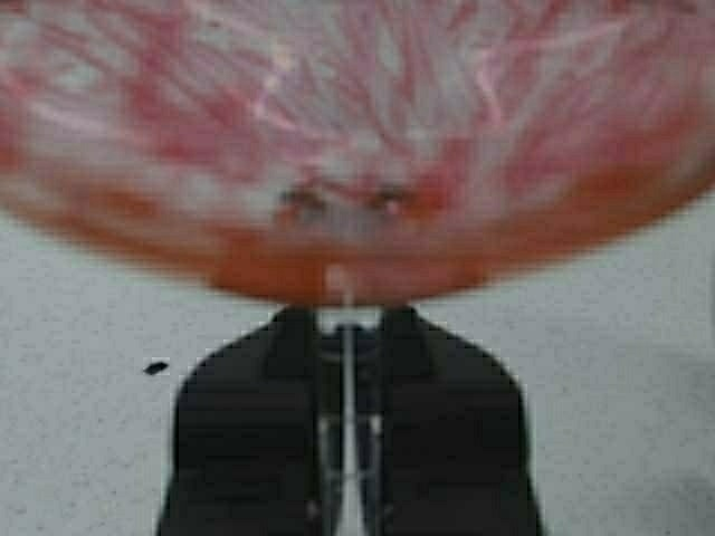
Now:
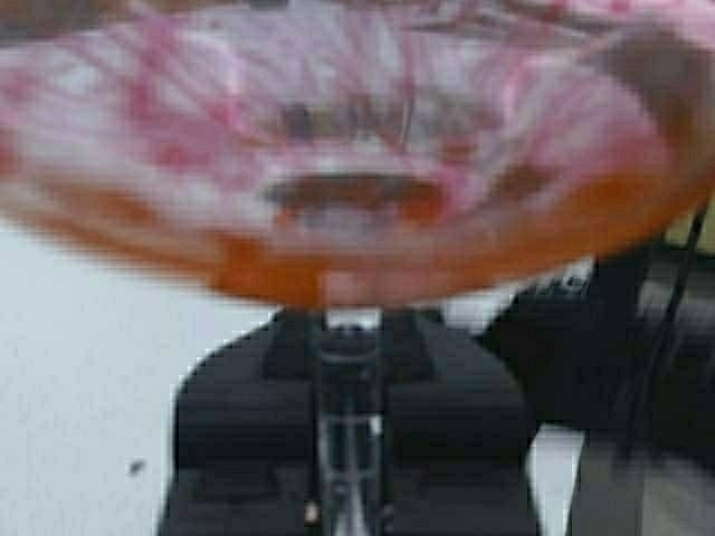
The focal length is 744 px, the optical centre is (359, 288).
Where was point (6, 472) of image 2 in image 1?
out of view
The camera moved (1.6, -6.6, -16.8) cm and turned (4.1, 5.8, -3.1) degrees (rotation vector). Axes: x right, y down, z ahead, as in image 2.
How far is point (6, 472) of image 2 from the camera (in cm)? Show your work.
Match in image 1: out of view, so can't triangulate
Depth ≈ 44.5 cm
